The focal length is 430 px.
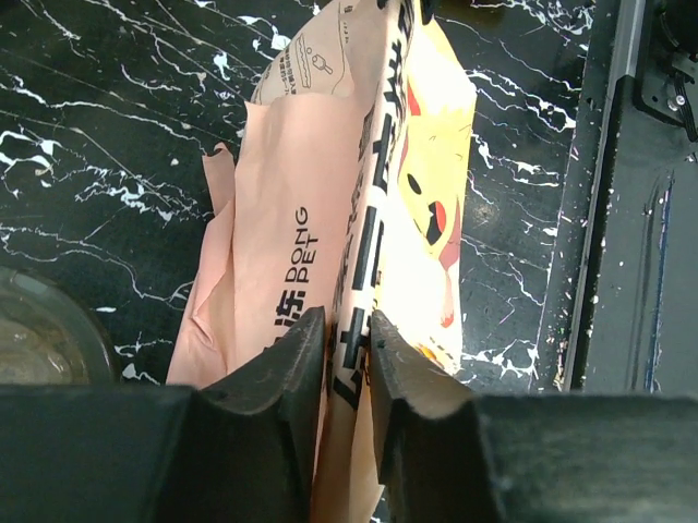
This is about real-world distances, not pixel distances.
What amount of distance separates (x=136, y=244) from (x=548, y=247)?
30.2 centimetres

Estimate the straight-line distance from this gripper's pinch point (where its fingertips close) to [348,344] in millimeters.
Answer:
29

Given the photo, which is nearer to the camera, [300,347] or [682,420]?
[682,420]

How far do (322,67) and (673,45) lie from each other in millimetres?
407

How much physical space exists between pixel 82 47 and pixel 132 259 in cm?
14.7

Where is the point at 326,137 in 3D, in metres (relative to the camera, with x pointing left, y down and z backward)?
(0.010, -0.052, -0.172)

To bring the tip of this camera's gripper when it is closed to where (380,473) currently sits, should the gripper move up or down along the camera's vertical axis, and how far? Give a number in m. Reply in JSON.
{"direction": "down", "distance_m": 0.027}

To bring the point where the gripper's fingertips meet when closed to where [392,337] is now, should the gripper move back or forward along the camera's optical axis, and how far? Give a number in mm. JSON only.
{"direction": "back", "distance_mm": 34}

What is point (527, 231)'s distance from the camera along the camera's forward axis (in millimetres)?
339

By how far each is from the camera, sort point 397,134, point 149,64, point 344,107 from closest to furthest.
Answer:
point 397,134, point 344,107, point 149,64

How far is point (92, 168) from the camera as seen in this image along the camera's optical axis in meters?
0.265

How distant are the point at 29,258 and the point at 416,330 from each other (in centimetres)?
23.0

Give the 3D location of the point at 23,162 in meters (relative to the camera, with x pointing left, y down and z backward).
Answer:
(0.199, -0.062, -0.256)

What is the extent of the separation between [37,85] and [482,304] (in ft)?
1.092

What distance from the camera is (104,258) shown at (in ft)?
0.845

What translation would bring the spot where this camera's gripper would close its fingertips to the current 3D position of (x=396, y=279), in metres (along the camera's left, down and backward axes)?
(-0.020, -0.014, -0.020)

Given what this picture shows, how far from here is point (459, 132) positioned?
0.234 m

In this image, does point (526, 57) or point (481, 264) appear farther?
point (526, 57)

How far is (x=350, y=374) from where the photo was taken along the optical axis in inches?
4.70

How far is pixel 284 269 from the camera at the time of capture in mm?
169

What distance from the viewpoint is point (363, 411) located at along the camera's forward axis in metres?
0.118

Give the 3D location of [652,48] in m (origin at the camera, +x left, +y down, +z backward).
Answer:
(-0.289, -0.208, -0.402)

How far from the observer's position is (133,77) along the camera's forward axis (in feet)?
0.924

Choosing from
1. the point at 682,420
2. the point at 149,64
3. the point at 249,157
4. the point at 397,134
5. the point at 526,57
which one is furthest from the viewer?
the point at 526,57

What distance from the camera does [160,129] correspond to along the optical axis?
0.280 m

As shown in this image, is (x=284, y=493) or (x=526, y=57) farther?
(x=526, y=57)

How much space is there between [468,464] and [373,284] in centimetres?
9.1
